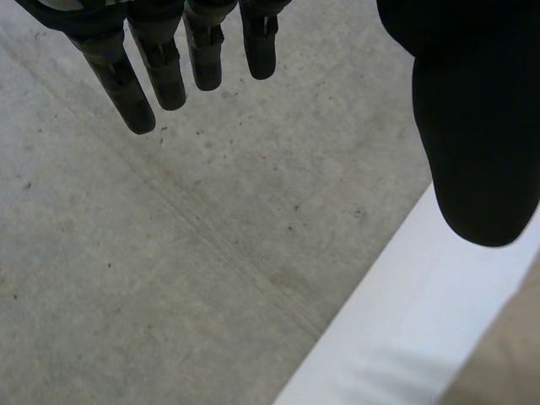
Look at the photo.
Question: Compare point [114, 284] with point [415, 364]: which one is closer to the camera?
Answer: point [415, 364]

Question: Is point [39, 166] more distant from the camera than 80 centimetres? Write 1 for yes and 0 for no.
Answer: 0

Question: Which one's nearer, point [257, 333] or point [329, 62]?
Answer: point [257, 333]

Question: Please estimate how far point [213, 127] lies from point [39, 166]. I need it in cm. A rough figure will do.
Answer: 28

